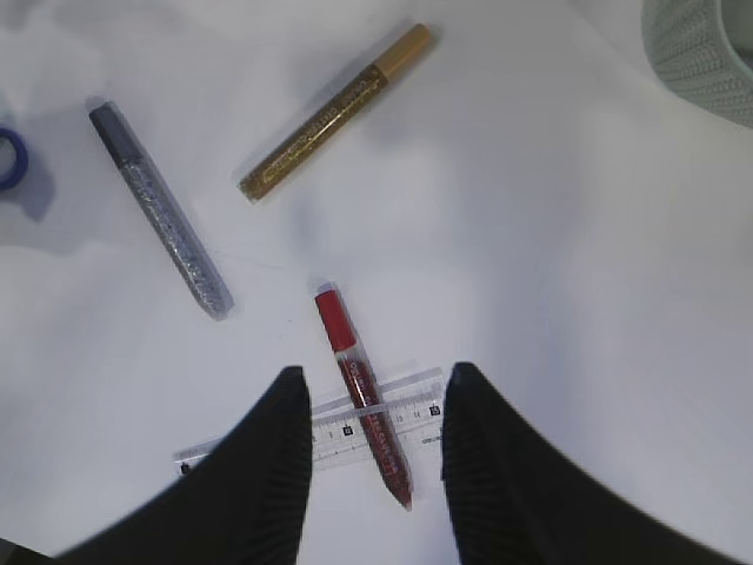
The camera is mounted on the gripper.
If the arm on the image's left takes whichever of the two is further left, which does it take, the red glue pen seen at (346, 346) or the silver glue pen seen at (142, 177)?
The silver glue pen.
To centre the silver glue pen seen at (142, 177) in the frame, would a left or right pan of the camera help?
Left.
